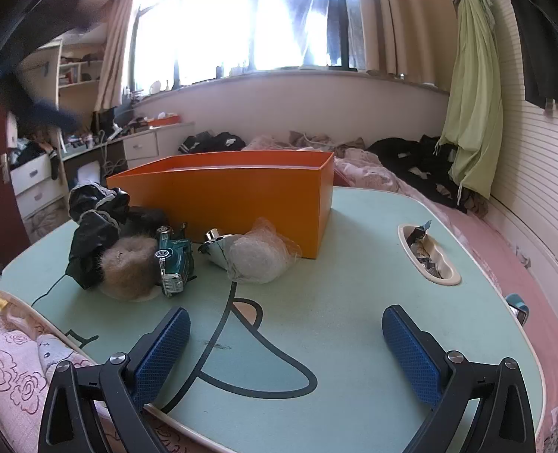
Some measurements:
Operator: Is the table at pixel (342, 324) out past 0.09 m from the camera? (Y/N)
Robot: Y
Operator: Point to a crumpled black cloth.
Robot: (95, 227)
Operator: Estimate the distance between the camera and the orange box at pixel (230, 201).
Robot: Along the camera's viewing axis, the orange box at pixel (230, 201) is 0.172 m out.
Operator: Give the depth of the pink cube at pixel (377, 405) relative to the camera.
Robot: I can't answer that: there isn't a pink cube in the photo.
